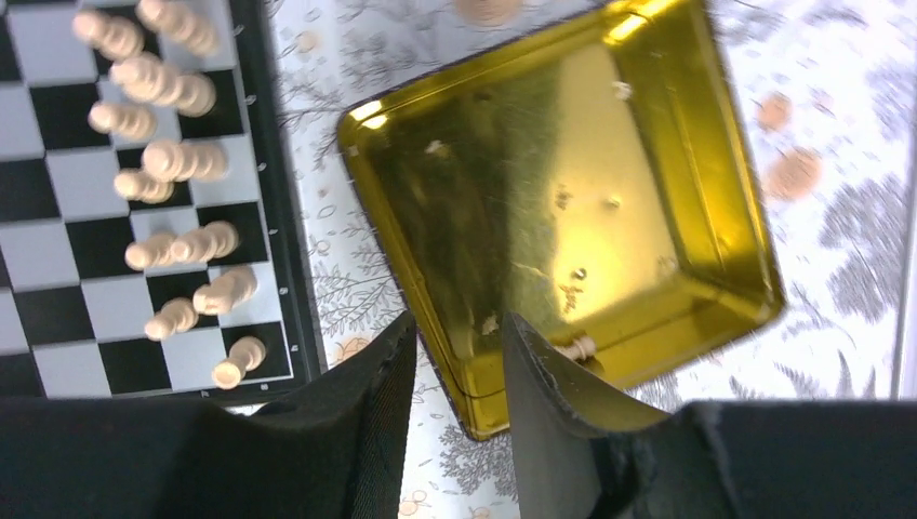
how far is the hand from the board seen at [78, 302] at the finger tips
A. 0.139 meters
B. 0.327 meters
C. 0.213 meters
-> C
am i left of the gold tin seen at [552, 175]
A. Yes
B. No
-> A
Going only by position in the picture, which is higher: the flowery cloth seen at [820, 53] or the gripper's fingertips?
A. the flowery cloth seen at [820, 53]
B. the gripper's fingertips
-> A
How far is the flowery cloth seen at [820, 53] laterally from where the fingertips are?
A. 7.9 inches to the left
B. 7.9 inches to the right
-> B
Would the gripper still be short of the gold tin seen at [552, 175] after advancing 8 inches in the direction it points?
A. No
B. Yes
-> A
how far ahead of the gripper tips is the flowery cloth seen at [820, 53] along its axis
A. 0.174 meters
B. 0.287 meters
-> A
